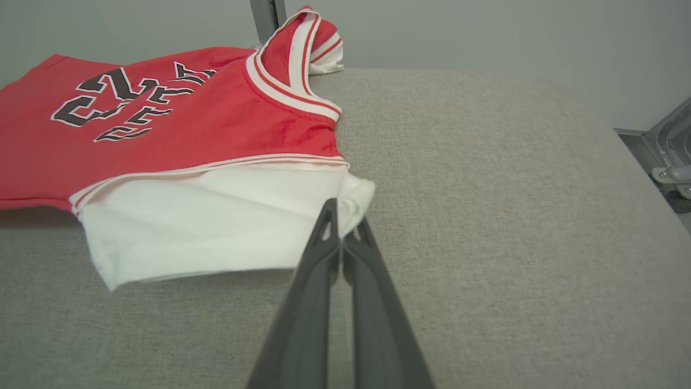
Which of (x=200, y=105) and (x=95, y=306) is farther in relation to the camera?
(x=200, y=105)

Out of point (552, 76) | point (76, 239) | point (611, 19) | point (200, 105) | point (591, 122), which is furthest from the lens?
point (552, 76)

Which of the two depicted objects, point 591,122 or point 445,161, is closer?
point 445,161

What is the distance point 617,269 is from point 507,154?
0.114 meters

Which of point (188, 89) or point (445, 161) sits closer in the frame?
point (445, 161)

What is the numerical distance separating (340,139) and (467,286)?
150mm

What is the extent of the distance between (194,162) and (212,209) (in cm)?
6.0

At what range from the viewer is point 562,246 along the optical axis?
0.185 m

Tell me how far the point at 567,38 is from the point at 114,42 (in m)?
0.935

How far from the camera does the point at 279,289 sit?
6.36 inches

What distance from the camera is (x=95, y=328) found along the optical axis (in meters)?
0.147

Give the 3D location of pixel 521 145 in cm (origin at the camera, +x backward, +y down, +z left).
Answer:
(-23.8, -4.2, -16.2)

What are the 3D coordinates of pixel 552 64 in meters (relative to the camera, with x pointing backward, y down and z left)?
(-0.554, -0.276, -0.451)

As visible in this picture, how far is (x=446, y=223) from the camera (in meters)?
0.190

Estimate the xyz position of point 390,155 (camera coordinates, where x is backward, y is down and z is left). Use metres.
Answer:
(-0.224, -0.031, -0.039)

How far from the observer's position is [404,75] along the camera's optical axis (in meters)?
0.303

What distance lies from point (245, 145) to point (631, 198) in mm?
326

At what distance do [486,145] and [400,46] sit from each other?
0.395m

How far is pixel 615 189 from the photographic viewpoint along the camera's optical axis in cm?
21.8

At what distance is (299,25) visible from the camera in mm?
279

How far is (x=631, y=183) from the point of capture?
224 millimetres

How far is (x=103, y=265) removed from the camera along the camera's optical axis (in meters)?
0.137

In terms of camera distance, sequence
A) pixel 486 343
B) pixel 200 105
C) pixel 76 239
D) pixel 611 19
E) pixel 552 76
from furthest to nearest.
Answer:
pixel 552 76
pixel 611 19
pixel 200 105
pixel 76 239
pixel 486 343
